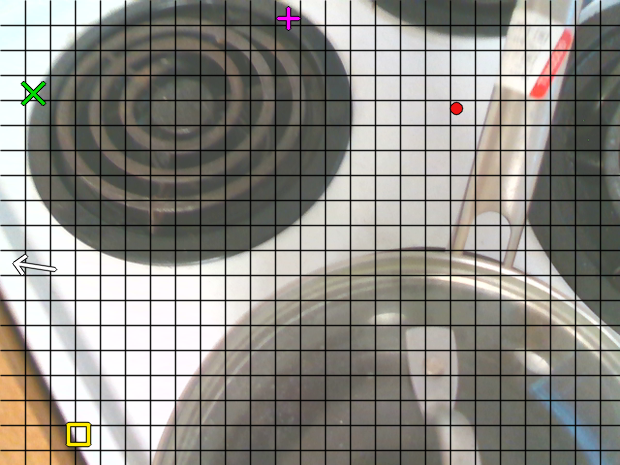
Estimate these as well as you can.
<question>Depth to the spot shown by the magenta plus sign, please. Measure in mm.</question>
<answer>~364 millimeters.</answer>
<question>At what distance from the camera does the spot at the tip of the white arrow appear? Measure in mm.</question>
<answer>~307 millimeters.</answer>
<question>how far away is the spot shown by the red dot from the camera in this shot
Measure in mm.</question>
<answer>~341 millimeters.</answer>
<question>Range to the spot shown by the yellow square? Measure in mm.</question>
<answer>~274 millimeters.</answer>
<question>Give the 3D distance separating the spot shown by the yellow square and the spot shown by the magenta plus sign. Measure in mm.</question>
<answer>~259 millimeters.</answer>
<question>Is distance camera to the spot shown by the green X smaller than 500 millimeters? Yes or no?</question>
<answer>Yes.</answer>
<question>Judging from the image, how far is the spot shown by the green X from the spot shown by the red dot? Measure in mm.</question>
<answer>~253 millimeters.</answer>
